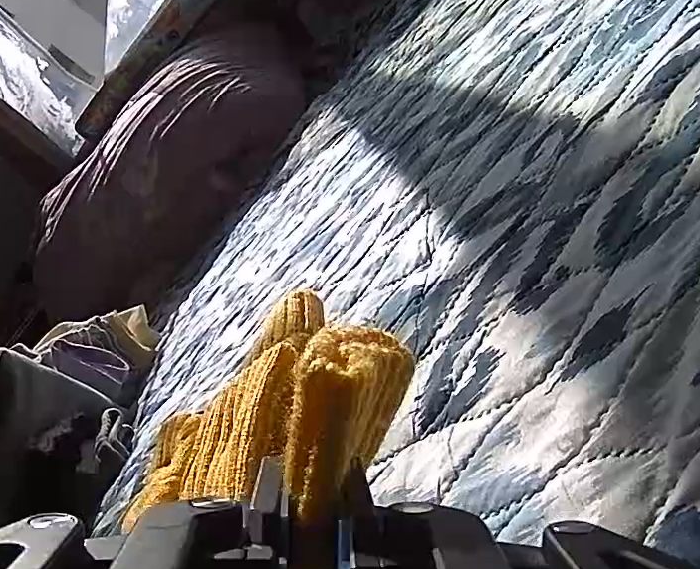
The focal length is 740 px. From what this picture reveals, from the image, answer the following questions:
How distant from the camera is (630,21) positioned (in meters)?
0.347

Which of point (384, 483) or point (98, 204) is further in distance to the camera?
point (98, 204)

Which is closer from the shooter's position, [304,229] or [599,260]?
[599,260]

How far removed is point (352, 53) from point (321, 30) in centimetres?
31.9

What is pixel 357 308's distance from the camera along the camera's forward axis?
41.1cm

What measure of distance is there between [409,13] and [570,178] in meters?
1.003

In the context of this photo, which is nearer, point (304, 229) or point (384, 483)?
point (384, 483)

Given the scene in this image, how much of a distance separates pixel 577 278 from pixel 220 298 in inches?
22.63

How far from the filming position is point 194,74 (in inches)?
56.42

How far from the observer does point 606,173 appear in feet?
0.876

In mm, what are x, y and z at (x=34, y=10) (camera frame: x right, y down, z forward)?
(-836, -741, 1765)

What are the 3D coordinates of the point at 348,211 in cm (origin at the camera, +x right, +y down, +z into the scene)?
(-0.1, -5.5, 56.0)

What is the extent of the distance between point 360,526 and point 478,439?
0.138 m

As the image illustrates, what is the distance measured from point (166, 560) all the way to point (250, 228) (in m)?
0.891

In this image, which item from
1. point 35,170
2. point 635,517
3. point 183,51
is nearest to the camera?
point 635,517

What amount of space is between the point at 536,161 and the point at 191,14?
1.575 m

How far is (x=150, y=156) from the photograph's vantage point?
134.2 cm

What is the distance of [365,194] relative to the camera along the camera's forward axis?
1.788 ft

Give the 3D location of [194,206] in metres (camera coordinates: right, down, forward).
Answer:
(-0.286, -0.145, 1.349)

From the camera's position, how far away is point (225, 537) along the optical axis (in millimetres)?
98

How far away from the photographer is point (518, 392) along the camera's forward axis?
22.9 cm

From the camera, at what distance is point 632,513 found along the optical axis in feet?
0.502

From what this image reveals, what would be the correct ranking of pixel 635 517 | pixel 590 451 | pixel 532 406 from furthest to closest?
pixel 532 406 → pixel 590 451 → pixel 635 517
